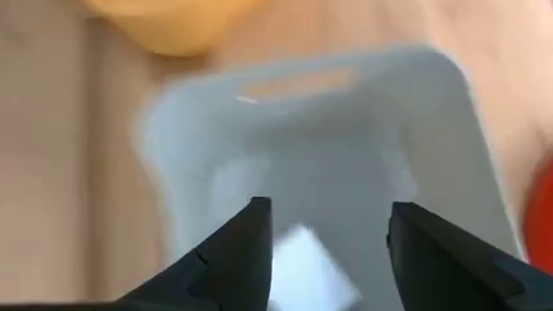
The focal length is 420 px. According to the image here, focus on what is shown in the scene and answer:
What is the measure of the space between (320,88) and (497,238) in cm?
10.5

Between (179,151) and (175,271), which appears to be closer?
(175,271)

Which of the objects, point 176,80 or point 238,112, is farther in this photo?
point 176,80

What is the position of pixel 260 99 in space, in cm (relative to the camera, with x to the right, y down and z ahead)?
(-0.8, -2.8, 20.6)

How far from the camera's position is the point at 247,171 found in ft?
0.789

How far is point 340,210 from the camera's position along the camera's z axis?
0.235 meters

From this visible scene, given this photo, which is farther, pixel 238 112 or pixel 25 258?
pixel 25 258

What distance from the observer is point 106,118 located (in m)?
0.252

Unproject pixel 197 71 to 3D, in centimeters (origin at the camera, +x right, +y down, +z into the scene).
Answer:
(-4.8, -5.2, 25.8)

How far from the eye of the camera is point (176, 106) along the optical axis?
178mm

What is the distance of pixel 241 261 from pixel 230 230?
0.044 feet

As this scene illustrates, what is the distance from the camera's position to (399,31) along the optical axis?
0.260m

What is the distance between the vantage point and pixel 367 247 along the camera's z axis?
0.231 meters

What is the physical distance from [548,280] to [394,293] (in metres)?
0.172

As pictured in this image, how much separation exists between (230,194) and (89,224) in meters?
0.081

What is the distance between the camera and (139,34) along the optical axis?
0.741 feet

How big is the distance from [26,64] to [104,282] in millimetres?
142

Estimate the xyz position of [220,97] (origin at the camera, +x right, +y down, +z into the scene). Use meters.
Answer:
(-0.025, -0.026, 0.186)

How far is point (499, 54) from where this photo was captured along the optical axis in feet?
0.840

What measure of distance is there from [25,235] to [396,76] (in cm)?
21.8

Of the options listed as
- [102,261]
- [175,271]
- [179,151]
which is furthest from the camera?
[102,261]

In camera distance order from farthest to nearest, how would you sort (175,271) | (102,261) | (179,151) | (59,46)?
1. (59,46)
2. (102,261)
3. (179,151)
4. (175,271)

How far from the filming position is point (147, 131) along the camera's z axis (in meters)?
0.172
